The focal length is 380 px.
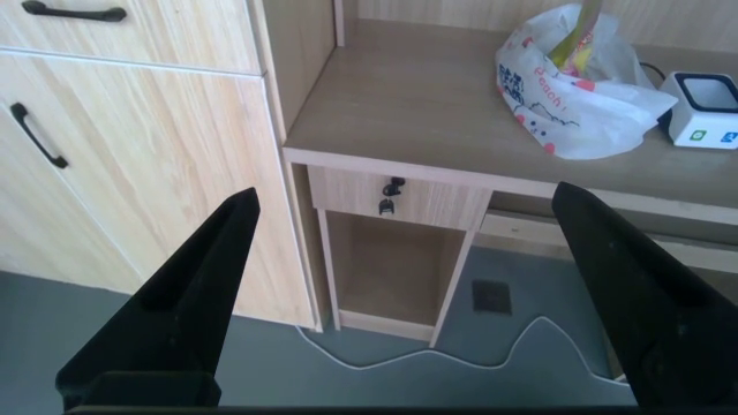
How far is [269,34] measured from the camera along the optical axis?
1.394 ft

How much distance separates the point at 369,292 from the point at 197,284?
2.877 feet

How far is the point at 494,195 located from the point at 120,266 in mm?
818

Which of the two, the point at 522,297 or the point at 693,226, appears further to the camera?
the point at 522,297

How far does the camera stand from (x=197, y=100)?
48.3 cm

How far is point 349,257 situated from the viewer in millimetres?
923

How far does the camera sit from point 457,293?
1047 mm

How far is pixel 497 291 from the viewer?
3.436 ft

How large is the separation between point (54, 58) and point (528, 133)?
2.087ft

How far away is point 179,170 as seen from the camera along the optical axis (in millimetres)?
581

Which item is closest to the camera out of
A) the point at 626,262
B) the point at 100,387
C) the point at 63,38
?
the point at 100,387

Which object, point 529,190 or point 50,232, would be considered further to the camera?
point 50,232

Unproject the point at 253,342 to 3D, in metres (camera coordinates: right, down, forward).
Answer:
(-0.290, 0.323, 0.958)

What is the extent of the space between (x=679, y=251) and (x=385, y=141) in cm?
46.2

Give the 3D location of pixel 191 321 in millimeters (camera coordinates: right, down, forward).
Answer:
(-40, 24, 86)

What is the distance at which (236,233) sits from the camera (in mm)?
111

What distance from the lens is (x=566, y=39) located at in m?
0.513

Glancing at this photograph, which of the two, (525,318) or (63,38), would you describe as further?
(525,318)

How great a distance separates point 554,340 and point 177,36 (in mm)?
1028

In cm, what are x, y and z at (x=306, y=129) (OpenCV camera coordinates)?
(-8.9, -12.4, 54.8)

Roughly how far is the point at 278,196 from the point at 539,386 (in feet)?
2.535

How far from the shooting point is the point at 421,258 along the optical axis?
1004mm

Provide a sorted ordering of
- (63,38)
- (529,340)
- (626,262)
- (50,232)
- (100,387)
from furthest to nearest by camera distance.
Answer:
(529,340), (50,232), (63,38), (626,262), (100,387)
